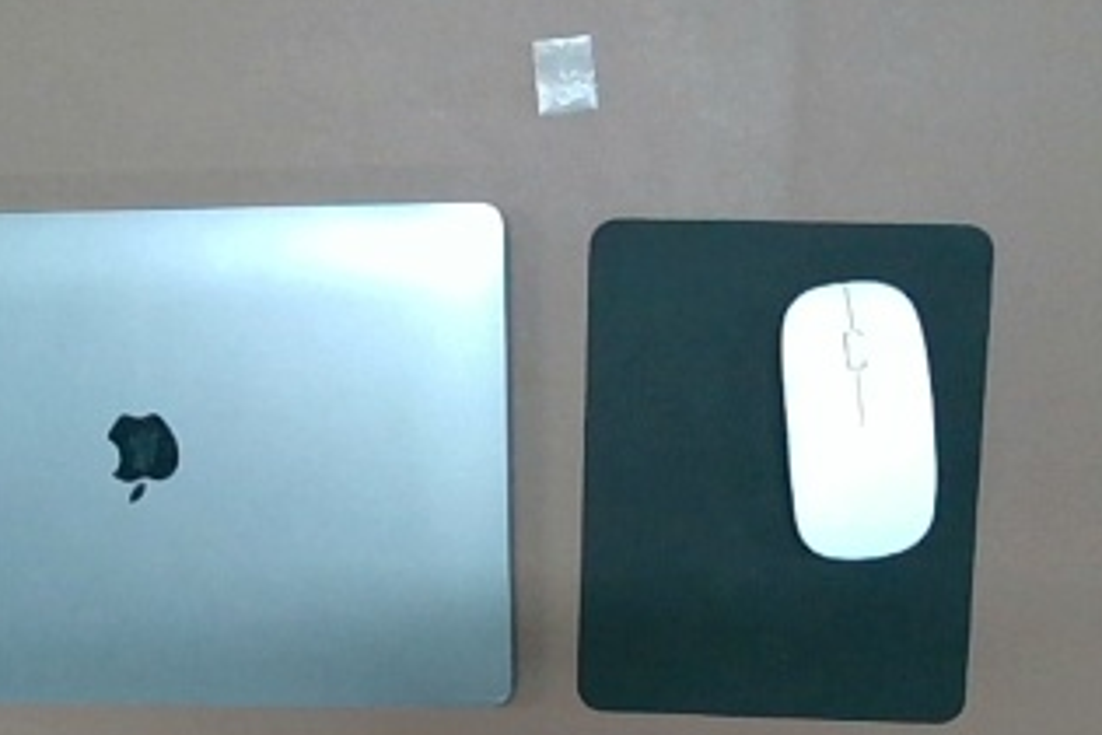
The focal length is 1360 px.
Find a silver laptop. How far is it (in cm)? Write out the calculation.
Location: (173, 456)
Opposite edges: (150, 210), (162, 700)
Span in the image = √((162 - 150)² + (700 - 210)²) = 490 px
Real span ≈ 21.0 cm
Distance from the camera = focal length × real span / span in the image = 1360 × 21.0 / 490 = 58.3 cm
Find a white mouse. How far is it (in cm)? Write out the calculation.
Location: (855, 358)
Opposite edges: (850, 285), (870, 557)
Span in the image = √((870 - 850)² + (557 - 285)²) = 273 px
Real span ≈ 11.0 cm
Distance from the camera = focal length × real span / span in the image = 1360 × 11.0 / 273 = 54.8 cm
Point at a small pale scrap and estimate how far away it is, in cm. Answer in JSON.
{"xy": [568, 54], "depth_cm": 54.8}
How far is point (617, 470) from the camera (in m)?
0.569
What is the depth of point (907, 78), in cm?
53.9
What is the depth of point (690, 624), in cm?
57.5
